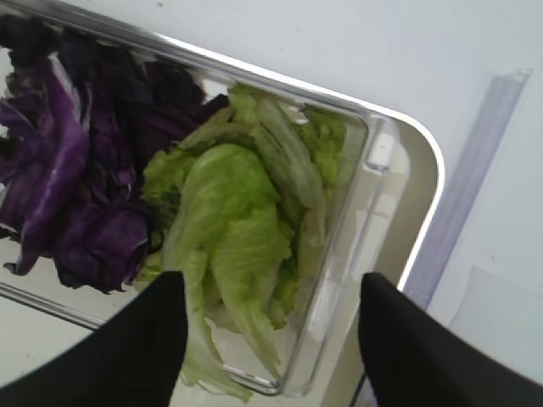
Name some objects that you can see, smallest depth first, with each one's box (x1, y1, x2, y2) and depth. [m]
green lettuce leaf: [182, 144, 279, 247]; 0.179 m
green lettuce leaf: [210, 205, 291, 377]; 0.189 m
green lettuce leaf: [142, 148, 196, 244]; 0.197 m
green lettuce leaf: [294, 107, 346, 203]; 0.199 m
green lettuce leaf: [230, 86, 327, 252]; 0.202 m
clear plastic container: [0, 1, 439, 396]; 0.204 m
green lettuce leaf: [178, 108, 255, 155]; 0.207 m
green lettuce leaf: [268, 258, 299, 329]; 0.211 m
green lettuce leaf: [133, 252, 163, 292]; 0.218 m

